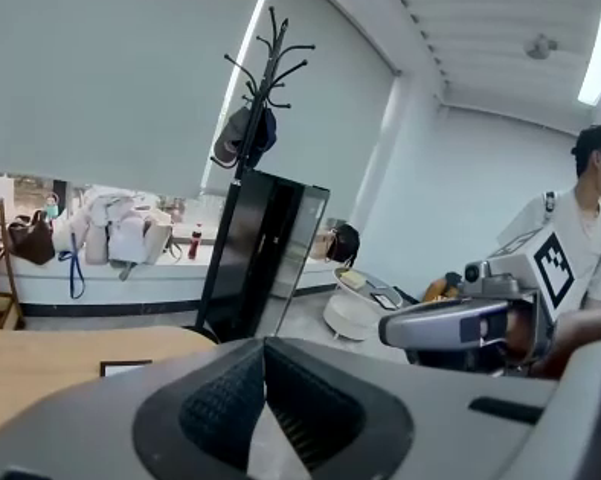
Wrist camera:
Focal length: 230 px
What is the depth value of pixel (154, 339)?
2.1 feet

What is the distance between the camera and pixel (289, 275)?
4.0 feet

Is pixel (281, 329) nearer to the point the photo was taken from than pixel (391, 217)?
yes

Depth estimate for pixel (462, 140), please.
8.3 feet

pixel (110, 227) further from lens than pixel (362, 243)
no

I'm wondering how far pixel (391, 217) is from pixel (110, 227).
9.1 feet

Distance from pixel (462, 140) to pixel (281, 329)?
9.9 feet

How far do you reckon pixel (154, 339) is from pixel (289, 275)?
2.4 feet

